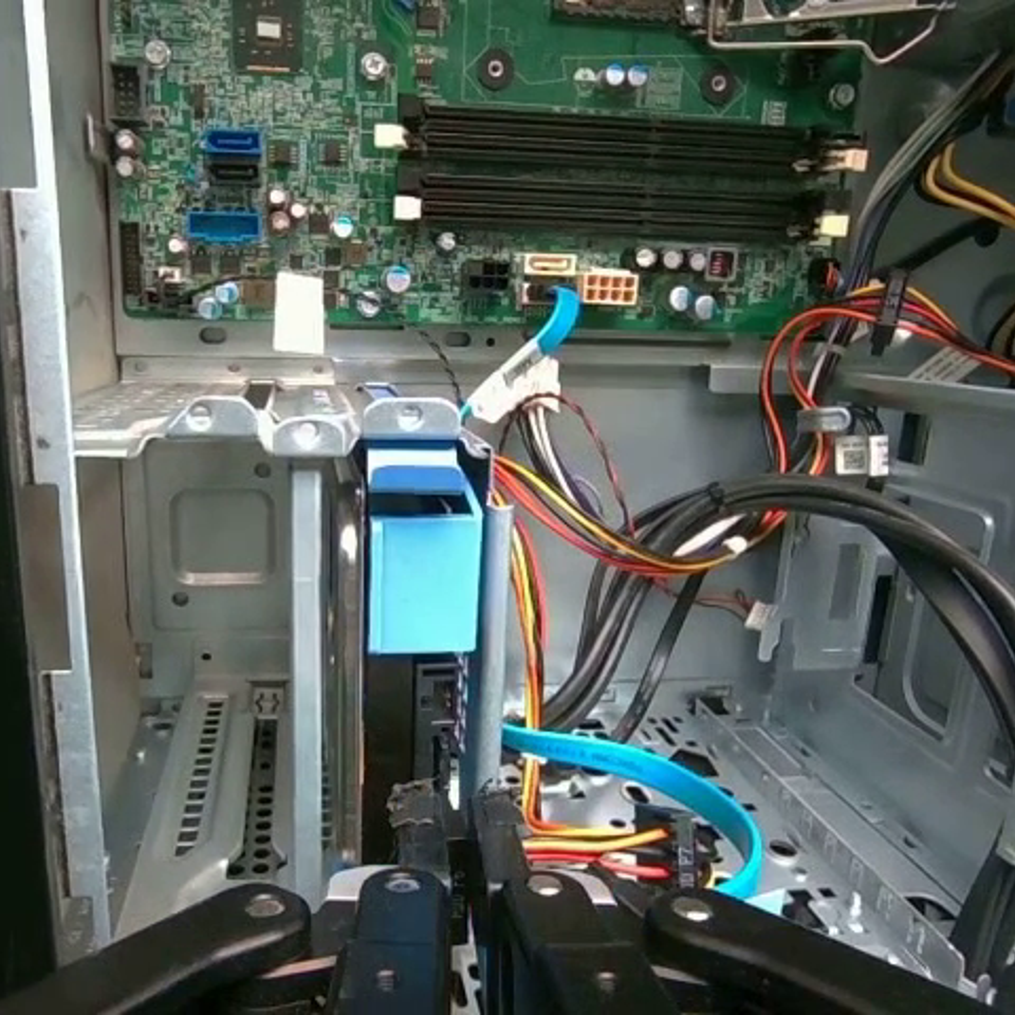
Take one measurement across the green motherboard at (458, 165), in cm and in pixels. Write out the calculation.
Actual size ≈ 23.4 cm
Edge pixels: (115, 165), (857, 165)
Apparent size = 857 − 115 = 742 px
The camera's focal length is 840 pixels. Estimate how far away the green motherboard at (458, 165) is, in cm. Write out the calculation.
Depth = focal length × actual size ÷ apparent size = 840 × 23.4 ÷ 742 = 26.5 cm
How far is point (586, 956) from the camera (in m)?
0.091
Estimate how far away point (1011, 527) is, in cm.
22.1
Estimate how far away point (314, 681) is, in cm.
16.2
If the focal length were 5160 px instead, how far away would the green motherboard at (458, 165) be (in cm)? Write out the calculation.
Depth = focal length × actual size ÷ apparent size = 5160 × 23.4 ÷ 742 = 162.7 cm
